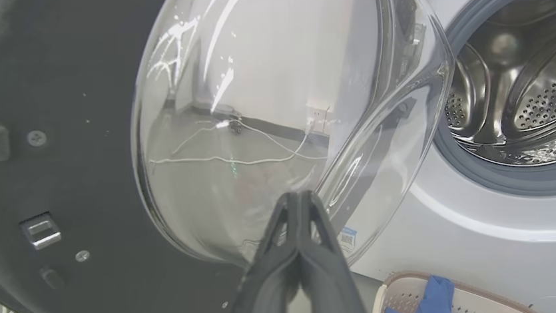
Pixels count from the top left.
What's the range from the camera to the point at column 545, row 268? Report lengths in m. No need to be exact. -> ~0.51 m
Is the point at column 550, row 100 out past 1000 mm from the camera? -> no
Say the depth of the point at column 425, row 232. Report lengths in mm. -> ~580 mm
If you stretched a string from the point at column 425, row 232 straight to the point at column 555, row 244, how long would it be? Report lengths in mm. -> ~213 mm
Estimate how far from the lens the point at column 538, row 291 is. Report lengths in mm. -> ~539 mm
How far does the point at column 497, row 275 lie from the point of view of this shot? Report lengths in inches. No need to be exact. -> ~22 in
